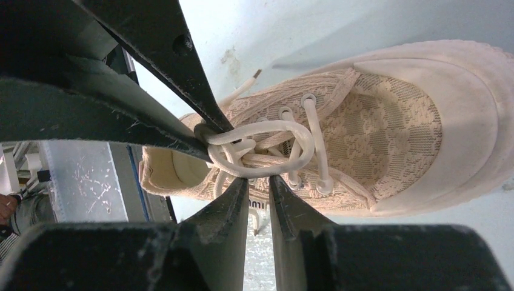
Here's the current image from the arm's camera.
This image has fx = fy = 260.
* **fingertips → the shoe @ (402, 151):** 0.076 metres
